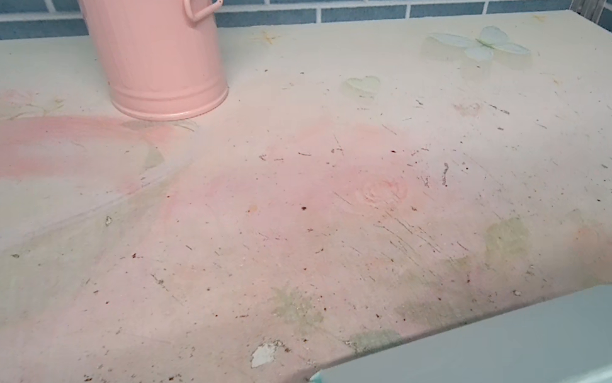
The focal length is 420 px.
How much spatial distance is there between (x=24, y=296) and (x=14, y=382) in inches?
1.98

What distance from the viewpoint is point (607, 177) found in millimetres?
311

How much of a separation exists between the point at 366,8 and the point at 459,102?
244 mm

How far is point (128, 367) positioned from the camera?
8.30 inches

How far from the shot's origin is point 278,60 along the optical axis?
1.539 feet

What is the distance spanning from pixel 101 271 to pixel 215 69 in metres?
0.189

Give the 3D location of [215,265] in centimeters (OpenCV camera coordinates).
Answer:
(-5.0, 4.2, 25.8)

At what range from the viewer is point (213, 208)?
29.6cm

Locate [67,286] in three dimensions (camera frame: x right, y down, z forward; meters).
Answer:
(-0.125, 0.050, 0.253)

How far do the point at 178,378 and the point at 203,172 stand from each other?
0.154 metres

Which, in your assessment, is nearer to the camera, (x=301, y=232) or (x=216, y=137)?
(x=301, y=232)

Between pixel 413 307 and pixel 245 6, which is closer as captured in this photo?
pixel 413 307

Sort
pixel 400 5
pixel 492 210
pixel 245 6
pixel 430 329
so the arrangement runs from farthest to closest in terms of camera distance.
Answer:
1. pixel 400 5
2. pixel 245 6
3. pixel 492 210
4. pixel 430 329

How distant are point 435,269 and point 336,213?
3.03 inches

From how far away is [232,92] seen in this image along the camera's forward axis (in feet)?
1.365

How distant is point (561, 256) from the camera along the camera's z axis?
0.815ft

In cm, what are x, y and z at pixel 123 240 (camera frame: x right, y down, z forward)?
(-10.6, 3.0, 27.8)

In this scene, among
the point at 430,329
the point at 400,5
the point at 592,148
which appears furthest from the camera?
the point at 400,5

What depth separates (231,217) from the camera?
289 mm

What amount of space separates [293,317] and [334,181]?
11.6cm

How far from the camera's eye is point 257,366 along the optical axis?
205 mm

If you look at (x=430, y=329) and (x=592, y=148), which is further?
(x=592, y=148)

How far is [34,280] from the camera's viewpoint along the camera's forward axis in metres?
0.257
